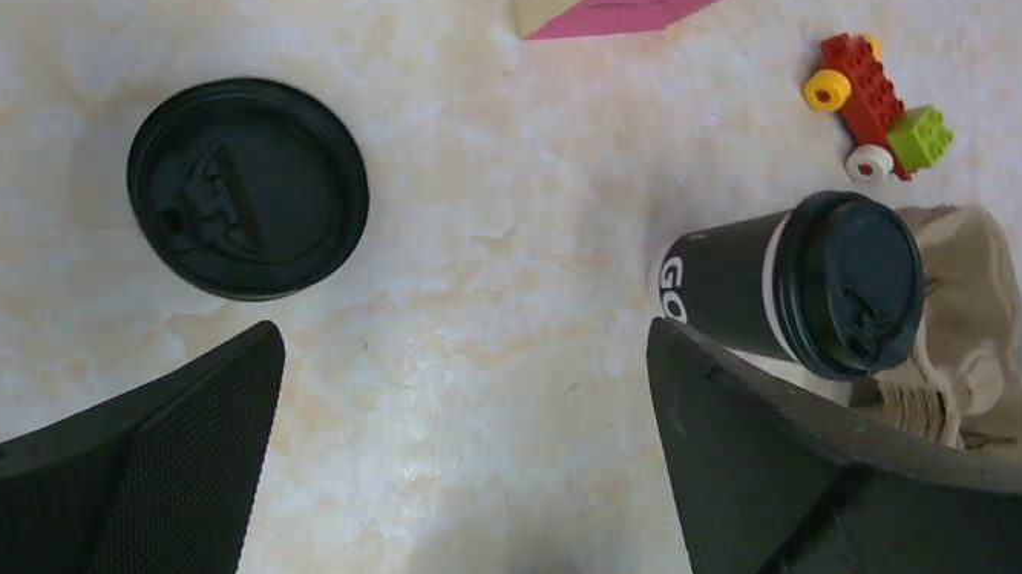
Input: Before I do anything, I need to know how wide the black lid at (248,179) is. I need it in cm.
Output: Somewhere near 9.2 centimeters.
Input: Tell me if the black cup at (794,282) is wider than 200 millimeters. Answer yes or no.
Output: No
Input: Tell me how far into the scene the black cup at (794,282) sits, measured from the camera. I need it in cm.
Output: The depth is 29.0 centimeters.
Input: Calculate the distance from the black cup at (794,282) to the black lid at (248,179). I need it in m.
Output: Close to 0.239 meters.
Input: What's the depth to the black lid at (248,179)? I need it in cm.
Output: The black lid at (248,179) sits about 27.2 centimeters away.
